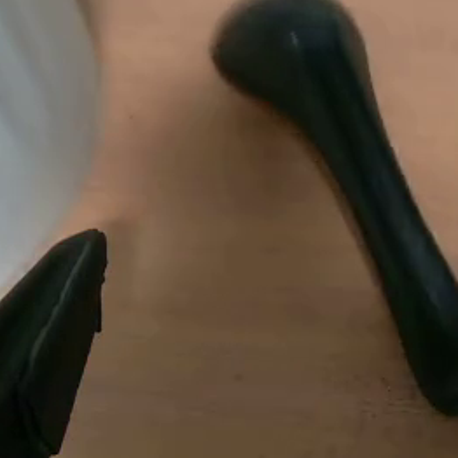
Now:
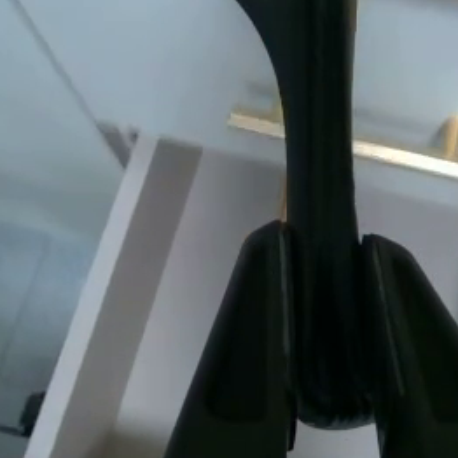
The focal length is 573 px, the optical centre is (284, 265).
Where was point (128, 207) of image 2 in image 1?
out of view
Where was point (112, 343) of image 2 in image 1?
out of view
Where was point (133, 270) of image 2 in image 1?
out of view
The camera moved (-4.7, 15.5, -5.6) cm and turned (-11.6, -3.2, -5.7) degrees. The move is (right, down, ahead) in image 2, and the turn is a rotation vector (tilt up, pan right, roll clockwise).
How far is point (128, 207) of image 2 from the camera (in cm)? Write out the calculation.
In image 1: out of view, so can't triangulate
Estimated depth ≈ 45.3 cm
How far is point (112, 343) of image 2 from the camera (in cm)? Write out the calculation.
In image 1: out of view, so can't triangulate
Estimated depth ≈ 48.1 cm
